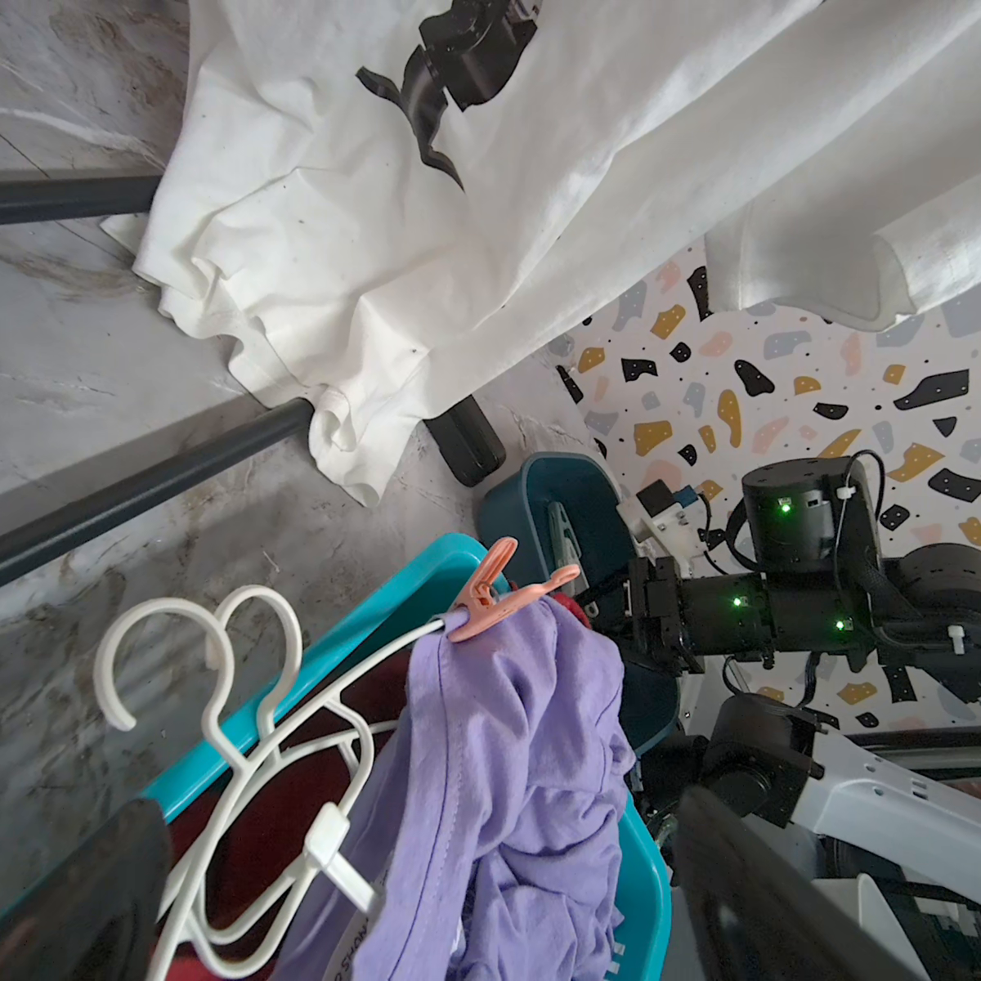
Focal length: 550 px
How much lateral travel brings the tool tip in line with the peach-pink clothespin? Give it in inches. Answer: Roughly 1.3 inches to the right for the peach-pink clothespin.
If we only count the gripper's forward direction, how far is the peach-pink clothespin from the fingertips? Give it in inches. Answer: I'd say 6.1 inches.
